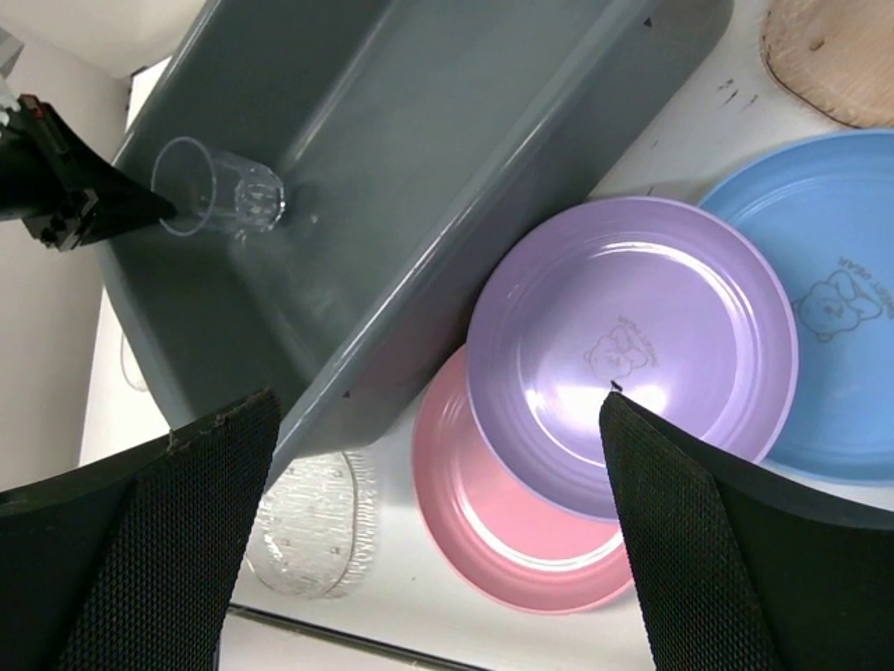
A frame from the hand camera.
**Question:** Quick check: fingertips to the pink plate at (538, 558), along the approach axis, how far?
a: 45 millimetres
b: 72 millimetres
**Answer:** a: 45 millimetres

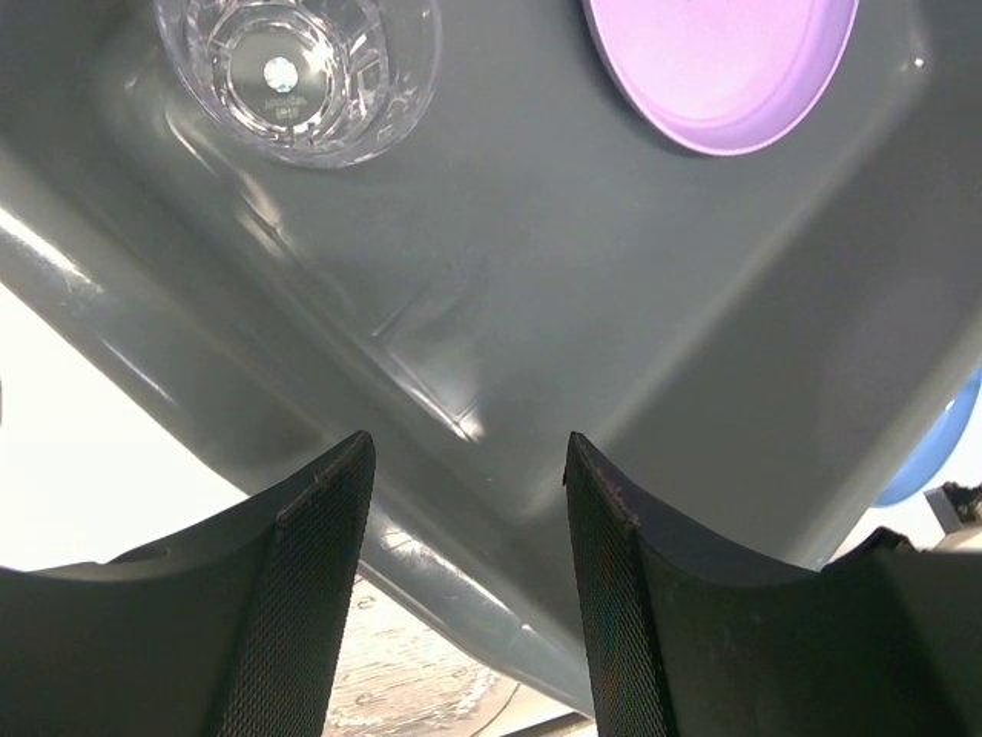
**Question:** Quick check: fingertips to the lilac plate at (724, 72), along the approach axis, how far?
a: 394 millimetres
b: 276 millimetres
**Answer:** b: 276 millimetres

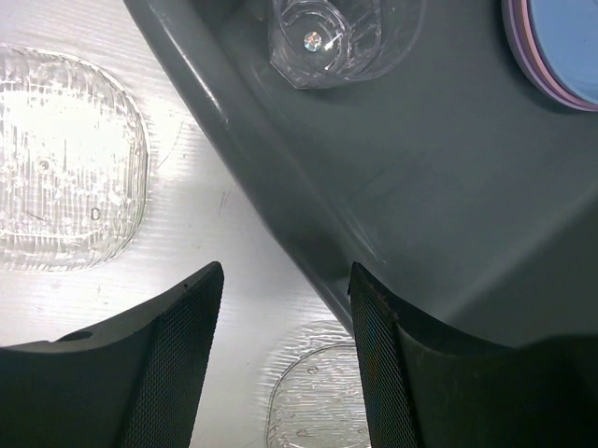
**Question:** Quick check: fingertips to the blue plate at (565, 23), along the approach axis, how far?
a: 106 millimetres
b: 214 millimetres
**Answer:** b: 214 millimetres

